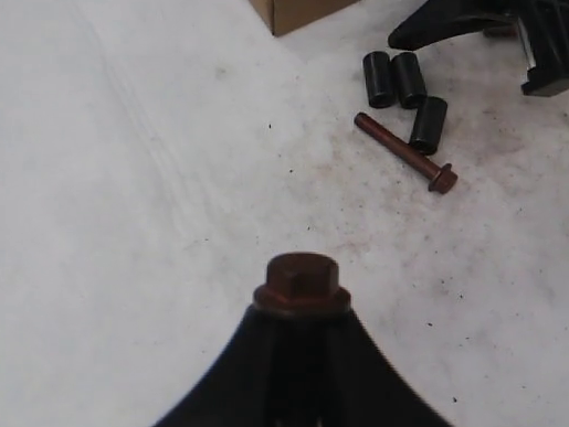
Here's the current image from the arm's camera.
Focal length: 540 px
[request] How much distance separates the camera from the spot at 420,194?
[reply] ~0.328 m
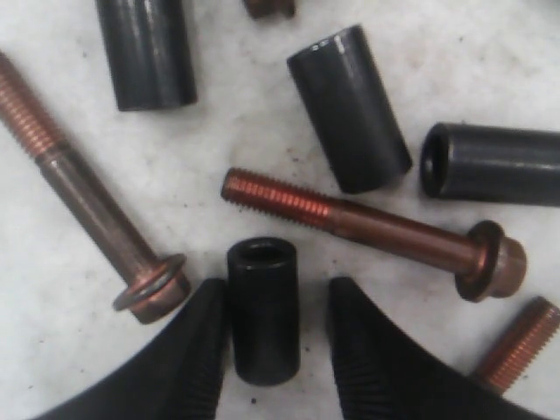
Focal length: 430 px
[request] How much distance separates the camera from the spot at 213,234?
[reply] ~0.115 m
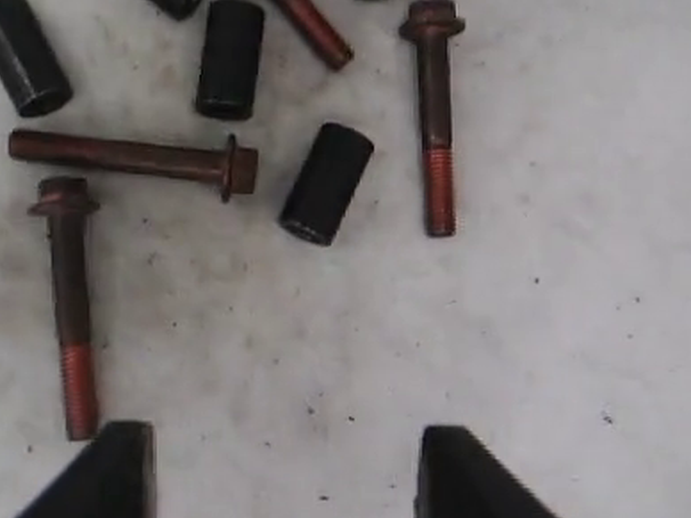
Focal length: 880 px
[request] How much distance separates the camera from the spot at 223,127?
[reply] ~0.273 m
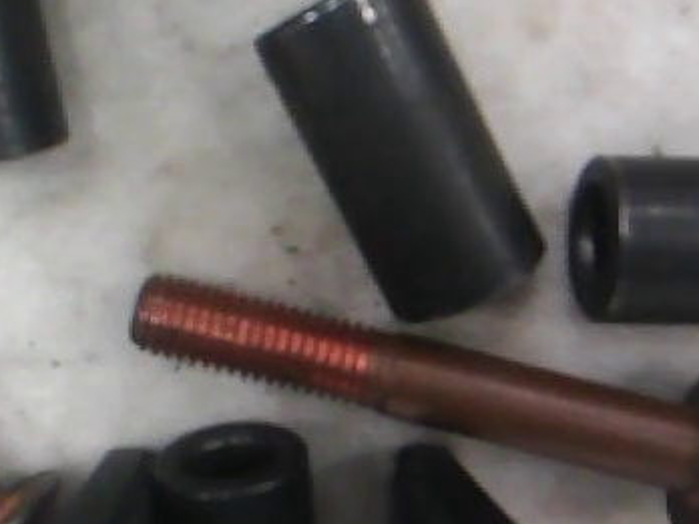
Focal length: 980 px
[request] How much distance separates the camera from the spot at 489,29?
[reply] ~0.108 m
